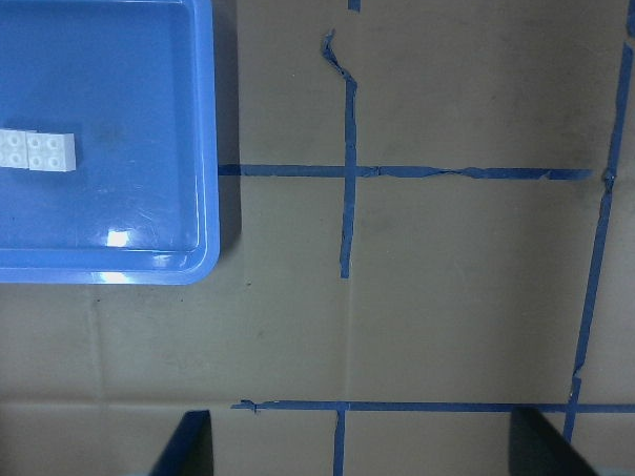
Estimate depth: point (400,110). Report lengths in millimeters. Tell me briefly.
From the lens, point (400,110) is about 429 millimeters away.

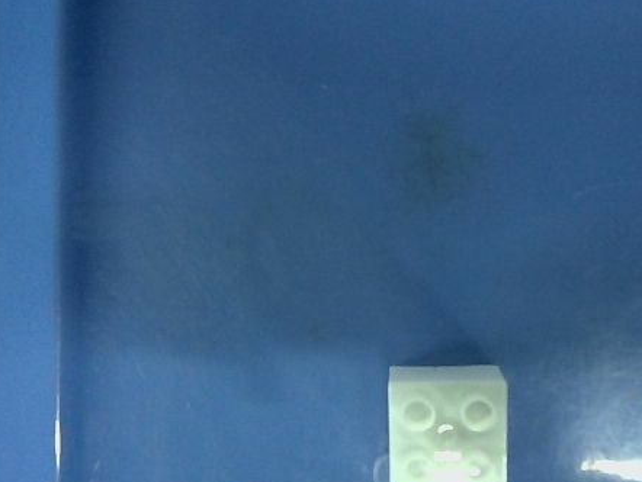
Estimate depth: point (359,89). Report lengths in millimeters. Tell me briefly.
From the lens, point (359,89) is about 199 millimeters away.

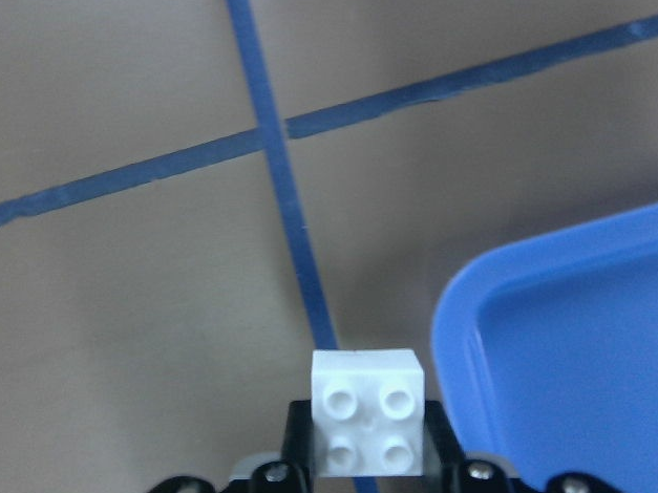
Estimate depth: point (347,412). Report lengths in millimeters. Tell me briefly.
From the lens, point (347,412) is about 143 millimeters away.

